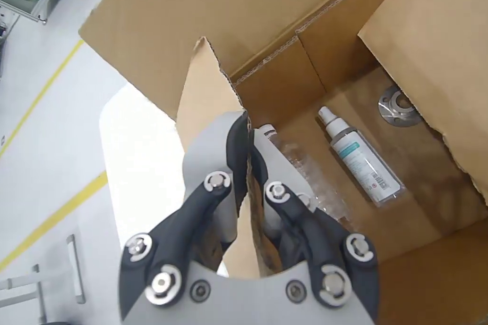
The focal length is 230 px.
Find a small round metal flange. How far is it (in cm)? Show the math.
Location: (398, 108)
Opposite edges: (383, 93), (409, 126)
Size in the image = √((409 - 383)² + (126 - 93)²) = 42 px
Real size ≈ 5.4 cm
Distance from the camera = focal length × real size / size in the image = 230 × 5.4 / 42 = 29.6 cm
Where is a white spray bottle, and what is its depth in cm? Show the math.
Location: (358, 159)
Opposite edges: (320, 108), (392, 198)
Size in the image = √((392 - 320)² + (198 - 108)²) = 115 px
Real size ≈ 14.1 cm
Distance from the camera = focal length × real size / size in the image = 230 × 14.1 / 115 = 28.2 cm
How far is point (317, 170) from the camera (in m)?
0.32
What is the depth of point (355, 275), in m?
0.07
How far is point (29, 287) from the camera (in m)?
1.58
